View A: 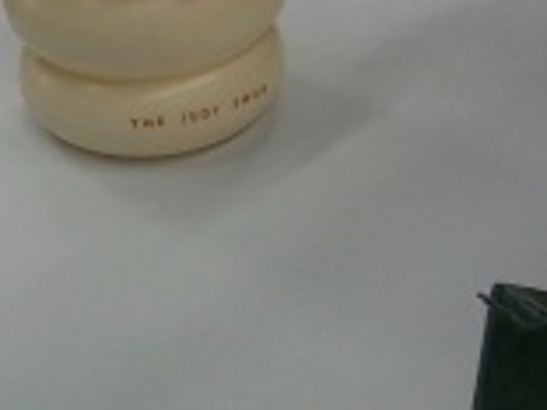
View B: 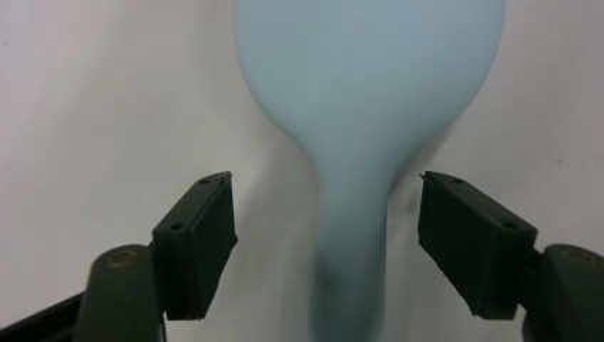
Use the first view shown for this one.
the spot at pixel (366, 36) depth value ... 36.8 cm.
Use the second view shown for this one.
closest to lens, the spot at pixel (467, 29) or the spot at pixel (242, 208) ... The spot at pixel (467, 29).
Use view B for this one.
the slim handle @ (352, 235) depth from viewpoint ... 8.2 cm.
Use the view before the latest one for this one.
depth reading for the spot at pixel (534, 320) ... 9.5 cm.
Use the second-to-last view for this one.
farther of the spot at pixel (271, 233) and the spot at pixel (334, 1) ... The spot at pixel (334, 1).
